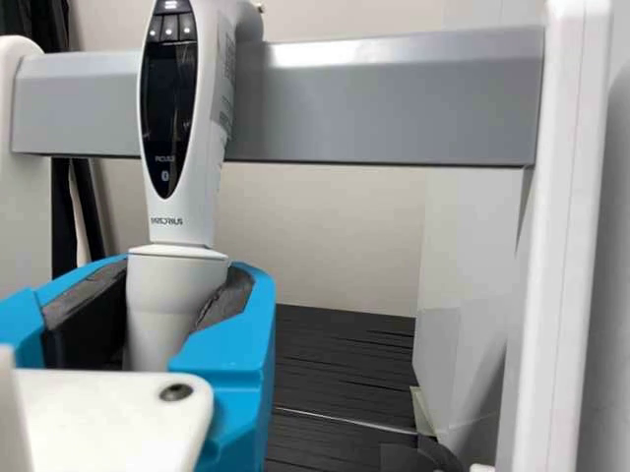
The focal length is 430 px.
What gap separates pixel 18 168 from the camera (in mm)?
240

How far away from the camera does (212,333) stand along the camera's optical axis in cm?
8.7

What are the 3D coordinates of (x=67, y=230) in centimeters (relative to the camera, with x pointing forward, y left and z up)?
(108.0, 61.4, 1.5)

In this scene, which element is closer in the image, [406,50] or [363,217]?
[406,50]

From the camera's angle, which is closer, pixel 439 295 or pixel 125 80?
pixel 125 80

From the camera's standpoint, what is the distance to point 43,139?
0.23 m

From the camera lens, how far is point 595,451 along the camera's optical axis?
0.634 feet

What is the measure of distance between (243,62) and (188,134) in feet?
0.31

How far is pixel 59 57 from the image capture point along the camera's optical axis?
9.01 inches

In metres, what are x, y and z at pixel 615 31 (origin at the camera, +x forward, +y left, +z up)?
(0.177, -0.123, 0.084)

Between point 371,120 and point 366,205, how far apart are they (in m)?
0.72

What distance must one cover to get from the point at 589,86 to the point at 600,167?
28mm

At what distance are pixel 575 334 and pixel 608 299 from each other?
0.163 feet

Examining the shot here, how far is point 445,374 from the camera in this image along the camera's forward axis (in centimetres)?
39.8

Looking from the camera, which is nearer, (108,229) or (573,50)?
(573,50)

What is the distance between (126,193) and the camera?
43.52 inches

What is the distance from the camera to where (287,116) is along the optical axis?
0.19 metres

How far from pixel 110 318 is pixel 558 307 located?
0.14m

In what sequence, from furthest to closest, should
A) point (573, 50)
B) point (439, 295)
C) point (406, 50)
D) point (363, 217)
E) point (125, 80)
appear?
point (363, 217) → point (439, 295) → point (125, 80) → point (406, 50) → point (573, 50)

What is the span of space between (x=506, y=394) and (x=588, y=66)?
125 millimetres

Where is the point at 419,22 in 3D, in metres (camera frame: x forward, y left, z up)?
(0.757, -0.183, 0.375)

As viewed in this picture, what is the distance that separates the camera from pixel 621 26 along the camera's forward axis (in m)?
0.17

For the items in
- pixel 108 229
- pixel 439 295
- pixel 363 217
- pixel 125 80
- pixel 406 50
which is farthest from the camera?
pixel 108 229
